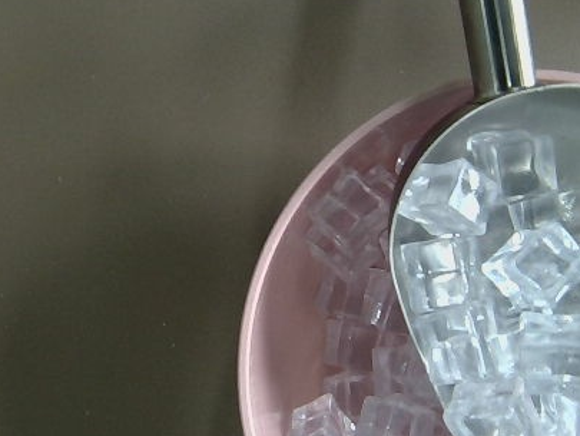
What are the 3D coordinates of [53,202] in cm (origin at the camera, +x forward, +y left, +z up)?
(30.6, 11.1, 0.7)

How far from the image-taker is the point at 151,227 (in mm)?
310

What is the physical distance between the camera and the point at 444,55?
0.332 metres

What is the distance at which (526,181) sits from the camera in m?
0.233

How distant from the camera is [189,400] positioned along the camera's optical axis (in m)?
0.304

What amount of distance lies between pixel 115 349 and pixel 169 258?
0.049 m

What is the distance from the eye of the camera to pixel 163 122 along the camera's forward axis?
31.5cm

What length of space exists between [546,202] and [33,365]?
22.8 centimetres

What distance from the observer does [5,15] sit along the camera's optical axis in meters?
0.311

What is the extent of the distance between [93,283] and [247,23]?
0.145 metres

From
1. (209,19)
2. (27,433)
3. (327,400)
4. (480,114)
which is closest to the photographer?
(480,114)

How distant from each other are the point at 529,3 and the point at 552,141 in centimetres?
14.0

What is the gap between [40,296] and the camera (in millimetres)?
301

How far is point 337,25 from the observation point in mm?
328

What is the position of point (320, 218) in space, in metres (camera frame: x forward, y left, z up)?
(0.254, -0.011, 0.000)

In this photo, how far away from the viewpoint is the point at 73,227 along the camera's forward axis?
0.306m

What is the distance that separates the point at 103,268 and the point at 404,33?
18.5 centimetres

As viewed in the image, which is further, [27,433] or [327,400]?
[27,433]

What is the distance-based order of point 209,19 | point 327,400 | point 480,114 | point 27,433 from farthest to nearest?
point 209,19
point 27,433
point 327,400
point 480,114

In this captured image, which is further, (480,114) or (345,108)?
(345,108)

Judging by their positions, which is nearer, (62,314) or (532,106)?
(532,106)

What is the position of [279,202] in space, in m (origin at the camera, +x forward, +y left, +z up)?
(0.317, 0.005, 0.007)

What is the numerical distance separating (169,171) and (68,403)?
118 millimetres
